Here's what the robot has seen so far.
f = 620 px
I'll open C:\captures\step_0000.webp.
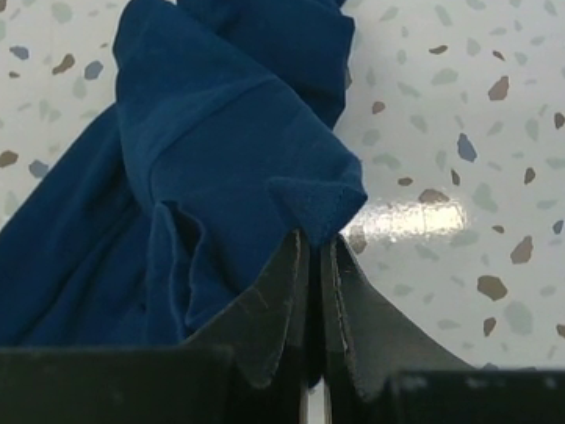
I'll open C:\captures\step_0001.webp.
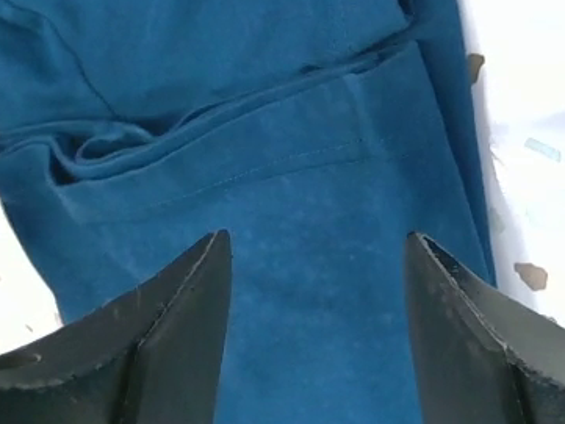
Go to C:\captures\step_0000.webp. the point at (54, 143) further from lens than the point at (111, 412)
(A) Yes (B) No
A
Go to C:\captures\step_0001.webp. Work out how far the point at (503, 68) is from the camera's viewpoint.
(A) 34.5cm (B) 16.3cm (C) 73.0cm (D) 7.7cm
B
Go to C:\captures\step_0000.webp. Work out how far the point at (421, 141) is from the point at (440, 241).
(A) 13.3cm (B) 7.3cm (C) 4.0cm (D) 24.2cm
B
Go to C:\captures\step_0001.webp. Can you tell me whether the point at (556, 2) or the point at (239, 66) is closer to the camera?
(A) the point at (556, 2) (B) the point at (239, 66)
A
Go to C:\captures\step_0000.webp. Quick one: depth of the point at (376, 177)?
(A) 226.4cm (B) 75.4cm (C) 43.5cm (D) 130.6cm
C
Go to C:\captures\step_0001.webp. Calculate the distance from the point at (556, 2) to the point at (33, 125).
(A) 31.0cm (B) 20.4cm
B
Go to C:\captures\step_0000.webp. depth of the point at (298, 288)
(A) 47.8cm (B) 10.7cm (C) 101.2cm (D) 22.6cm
B
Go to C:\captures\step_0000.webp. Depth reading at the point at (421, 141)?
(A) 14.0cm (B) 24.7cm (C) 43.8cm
C
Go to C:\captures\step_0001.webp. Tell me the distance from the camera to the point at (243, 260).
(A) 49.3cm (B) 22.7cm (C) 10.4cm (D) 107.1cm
B
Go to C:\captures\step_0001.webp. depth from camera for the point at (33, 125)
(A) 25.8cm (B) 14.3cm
A
